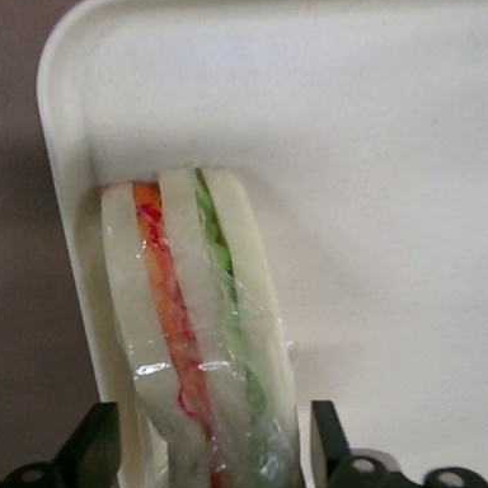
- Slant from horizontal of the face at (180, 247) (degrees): 45
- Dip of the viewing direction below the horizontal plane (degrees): 74
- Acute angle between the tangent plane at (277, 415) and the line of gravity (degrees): 51
